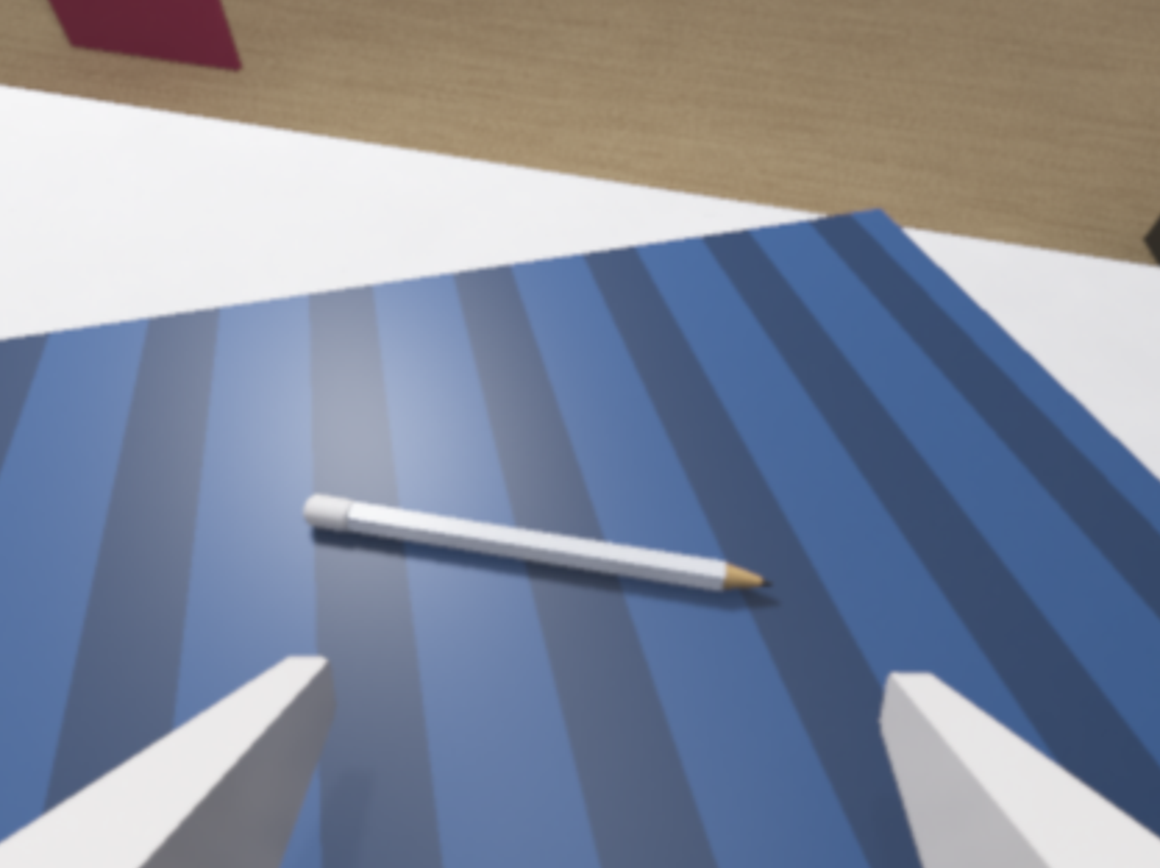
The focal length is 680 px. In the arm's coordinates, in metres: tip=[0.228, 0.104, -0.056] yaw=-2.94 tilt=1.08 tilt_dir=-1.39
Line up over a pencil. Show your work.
Pencil: pixel (527, 543)
Where the gripper would land if it went straight down: (600, 746)
Error right in the picture ≈ -0.020 m
Error up in the picture ≈ 0.042 m
Picture right, in the arm's axes = (cos(yaw), sin(yaw)) = (cos(-2.94), sin(-2.94)) = (-0.980, -0.200)
Picture up, in the arm's axes = (-sin(yaw), cos(yaw)) = (0.200, -0.980)
Move = error right × picture right + error up × picture up = -0.020 × (-0.980, -0.200) + 0.042 × (0.200, -0.980) = (0.028, -0.037) m
Goal = tip + move = (0.228, 0.104) + (0.028, -0.037) = (0.256, 0.067) m
Distance to move = √(0.028² + (-0.037)²) = 0.046 m
Already lined up (within 0.02 m)? 0.046 ≥ 0.02, so no
